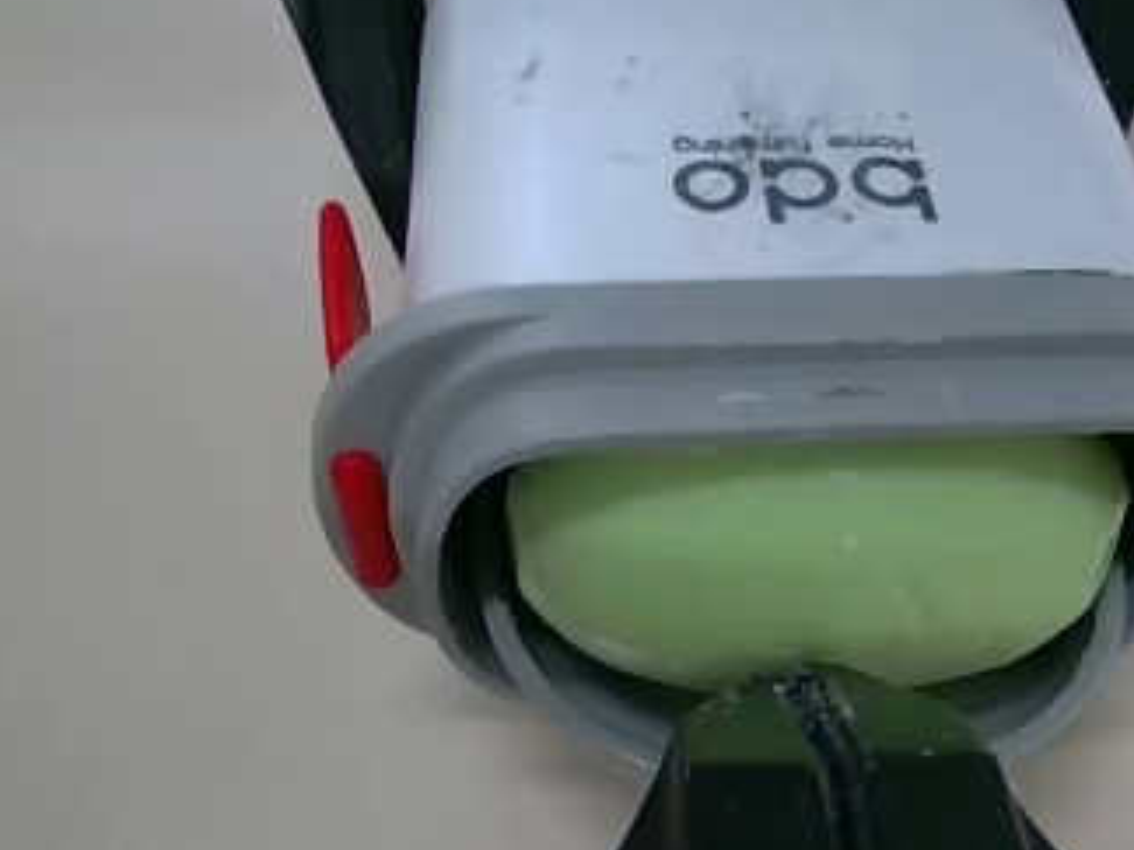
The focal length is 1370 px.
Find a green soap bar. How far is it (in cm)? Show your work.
Position in the image: (897, 561)
Endpoints: (521, 573), (1112, 558)
Apparent size = sqrt((1112 - 521)^2 + (573 - 558)^2) = 591 px
True size ≈ 4.5 cm
Distance = focal length * true size / apparent size = 1370 * 4.5 / 591 = 10.4 cm
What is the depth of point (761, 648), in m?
0.102
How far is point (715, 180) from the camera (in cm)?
10.9
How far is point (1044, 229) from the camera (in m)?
0.106
